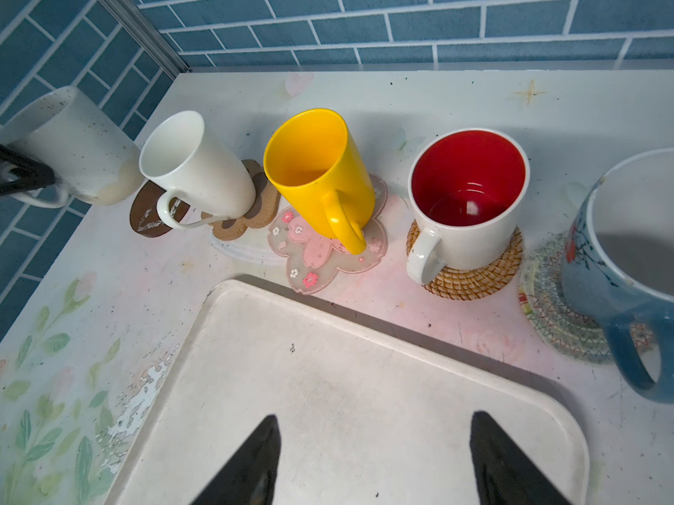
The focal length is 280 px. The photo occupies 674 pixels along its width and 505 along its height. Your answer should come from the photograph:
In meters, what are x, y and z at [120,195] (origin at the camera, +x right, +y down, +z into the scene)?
(-0.258, -0.064, 0.379)

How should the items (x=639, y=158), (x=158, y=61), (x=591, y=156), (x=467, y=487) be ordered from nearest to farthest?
(x=467, y=487) → (x=639, y=158) → (x=591, y=156) → (x=158, y=61)

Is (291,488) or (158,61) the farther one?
(158,61)

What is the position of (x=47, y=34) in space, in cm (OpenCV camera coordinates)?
(-46.2, -32.9, 53.2)

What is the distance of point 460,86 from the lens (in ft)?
1.16

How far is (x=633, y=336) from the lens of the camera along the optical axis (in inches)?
7.51

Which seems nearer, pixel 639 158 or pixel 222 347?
pixel 639 158

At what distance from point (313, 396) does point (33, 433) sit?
0.39 meters

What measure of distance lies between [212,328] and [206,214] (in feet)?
0.53

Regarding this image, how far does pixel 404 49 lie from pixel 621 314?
0.41 meters

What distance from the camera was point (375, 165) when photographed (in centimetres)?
35.8

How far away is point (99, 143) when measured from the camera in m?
0.34

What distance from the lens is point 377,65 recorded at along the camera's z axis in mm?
450

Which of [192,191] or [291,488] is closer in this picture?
[291,488]

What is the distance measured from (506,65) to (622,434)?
39.0 cm

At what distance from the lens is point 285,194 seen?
0.845ft

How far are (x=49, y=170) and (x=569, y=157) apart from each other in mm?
531

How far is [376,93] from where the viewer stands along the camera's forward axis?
16.04 inches

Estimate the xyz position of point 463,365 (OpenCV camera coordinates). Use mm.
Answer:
(108, 89, 228)

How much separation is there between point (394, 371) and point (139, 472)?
28.6cm

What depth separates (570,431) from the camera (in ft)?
0.61

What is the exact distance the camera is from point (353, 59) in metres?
0.47

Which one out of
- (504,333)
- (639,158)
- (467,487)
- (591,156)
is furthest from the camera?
(591,156)
